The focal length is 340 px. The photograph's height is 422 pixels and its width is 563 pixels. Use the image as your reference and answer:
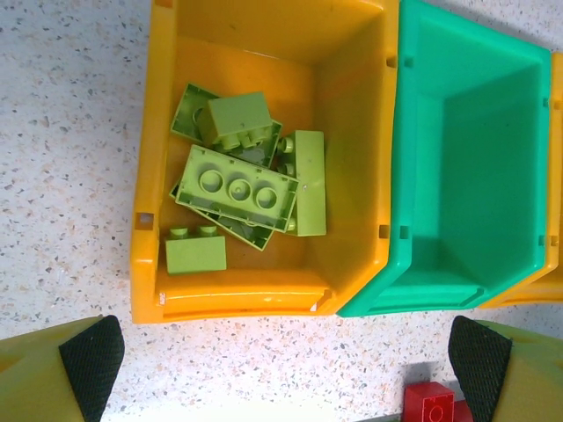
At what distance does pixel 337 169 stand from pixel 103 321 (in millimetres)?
150

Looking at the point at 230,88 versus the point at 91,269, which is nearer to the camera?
the point at 91,269

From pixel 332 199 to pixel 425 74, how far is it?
121mm

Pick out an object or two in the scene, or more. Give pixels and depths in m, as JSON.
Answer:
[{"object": "red lego", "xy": [432, 404], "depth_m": 0.264}]

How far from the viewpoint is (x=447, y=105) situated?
28.1 centimetres

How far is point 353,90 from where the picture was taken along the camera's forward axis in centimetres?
19.5

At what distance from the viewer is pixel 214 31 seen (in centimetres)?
20.3

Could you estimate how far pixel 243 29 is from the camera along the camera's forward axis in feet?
0.653

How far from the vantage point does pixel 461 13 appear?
0.298 meters

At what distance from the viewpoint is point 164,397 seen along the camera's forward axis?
21.0cm

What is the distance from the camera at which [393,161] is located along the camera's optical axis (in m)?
0.175

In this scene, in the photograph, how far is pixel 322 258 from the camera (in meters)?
0.215

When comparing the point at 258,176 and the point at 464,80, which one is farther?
the point at 464,80

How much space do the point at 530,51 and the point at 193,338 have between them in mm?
279

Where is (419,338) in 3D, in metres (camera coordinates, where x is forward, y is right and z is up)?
(0.282, 0.114, -0.106)

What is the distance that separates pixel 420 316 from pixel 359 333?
0.199 feet

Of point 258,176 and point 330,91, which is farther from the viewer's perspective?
point 330,91

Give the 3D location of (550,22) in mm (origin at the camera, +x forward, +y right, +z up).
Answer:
(340, 269, 188)
